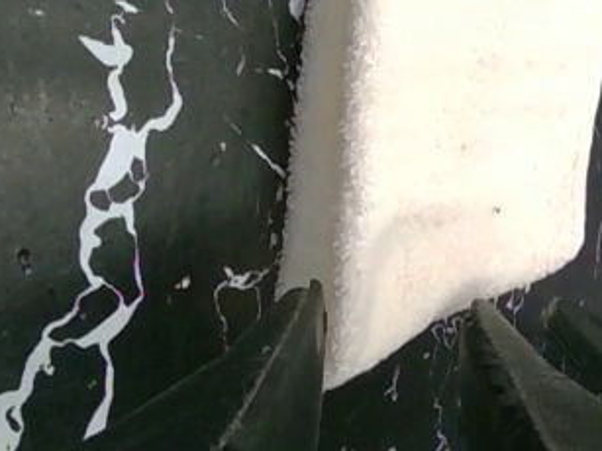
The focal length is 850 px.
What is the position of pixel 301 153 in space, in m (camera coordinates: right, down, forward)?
(0.001, -0.020, 0.240)

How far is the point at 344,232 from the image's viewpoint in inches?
9.45

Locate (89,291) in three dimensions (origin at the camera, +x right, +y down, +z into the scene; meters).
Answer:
(-0.051, 0.016, 0.217)

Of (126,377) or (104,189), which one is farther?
(126,377)

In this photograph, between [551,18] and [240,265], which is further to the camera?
[551,18]

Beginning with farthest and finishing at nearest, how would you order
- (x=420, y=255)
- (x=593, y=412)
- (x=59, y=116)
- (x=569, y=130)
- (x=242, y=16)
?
(x=569, y=130) > (x=420, y=255) > (x=242, y=16) > (x=59, y=116) > (x=593, y=412)

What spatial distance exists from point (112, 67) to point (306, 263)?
0.270 ft

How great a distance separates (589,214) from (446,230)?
0.150 m

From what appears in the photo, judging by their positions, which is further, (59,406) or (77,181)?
(59,406)

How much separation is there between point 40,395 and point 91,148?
0.064 m

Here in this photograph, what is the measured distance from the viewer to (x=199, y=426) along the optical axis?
0.086 metres

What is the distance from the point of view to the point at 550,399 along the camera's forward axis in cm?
9.1

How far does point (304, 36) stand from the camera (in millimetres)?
233

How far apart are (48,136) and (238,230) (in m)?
0.066

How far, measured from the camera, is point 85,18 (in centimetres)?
19.1

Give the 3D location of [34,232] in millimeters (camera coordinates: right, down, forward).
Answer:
(-60, 1, 201)

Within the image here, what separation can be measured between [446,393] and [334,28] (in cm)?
19.5

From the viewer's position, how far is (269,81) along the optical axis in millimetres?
234

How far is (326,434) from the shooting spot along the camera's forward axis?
0.311m

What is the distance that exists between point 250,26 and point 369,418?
0.170 metres

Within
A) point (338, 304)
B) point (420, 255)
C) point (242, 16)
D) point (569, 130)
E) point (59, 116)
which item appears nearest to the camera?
point (59, 116)

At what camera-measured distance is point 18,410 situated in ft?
0.710

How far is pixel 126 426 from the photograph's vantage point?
0.087 m
